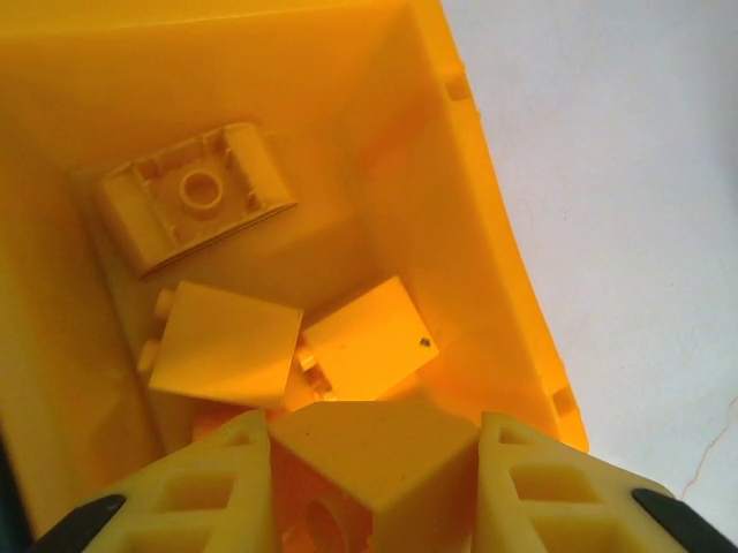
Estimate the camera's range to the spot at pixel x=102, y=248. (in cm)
The camera is 15.2 cm from the spot at pixel x=102, y=248.
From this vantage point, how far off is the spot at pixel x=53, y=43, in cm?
The spot at pixel x=53, y=43 sits about 9.0 cm away.
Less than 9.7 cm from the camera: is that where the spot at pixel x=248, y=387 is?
No.
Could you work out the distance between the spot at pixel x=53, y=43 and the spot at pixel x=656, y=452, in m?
I'd say 0.286 m.
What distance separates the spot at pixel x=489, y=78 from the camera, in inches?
Estimated at 8.5 in.
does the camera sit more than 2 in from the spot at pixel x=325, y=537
Yes.
